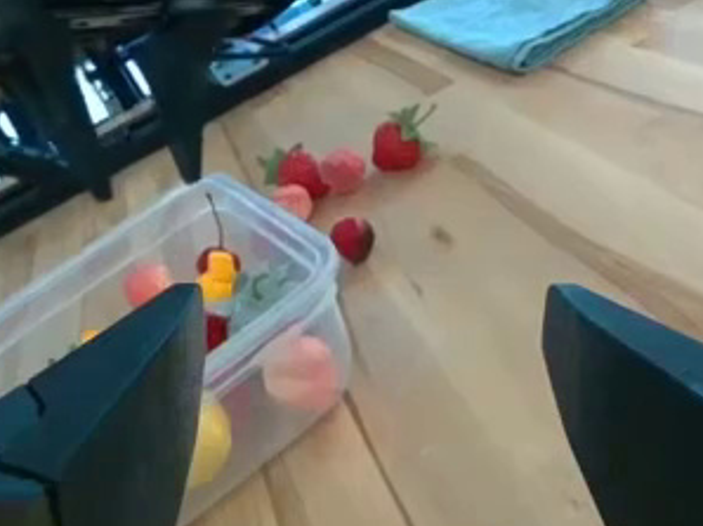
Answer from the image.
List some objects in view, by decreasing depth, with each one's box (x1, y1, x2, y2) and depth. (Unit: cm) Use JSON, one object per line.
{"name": "red strawberry", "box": [259, 144, 330, 200], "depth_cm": 49.8}
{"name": "pink ball", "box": [271, 184, 314, 222], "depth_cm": 47.8}
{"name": "red strawberry", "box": [373, 104, 436, 172], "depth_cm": 46.9}
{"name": "red strawberry", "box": [330, 217, 375, 264], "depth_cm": 41.0}
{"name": "pink ball", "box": [262, 335, 344, 413], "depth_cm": 31.0}

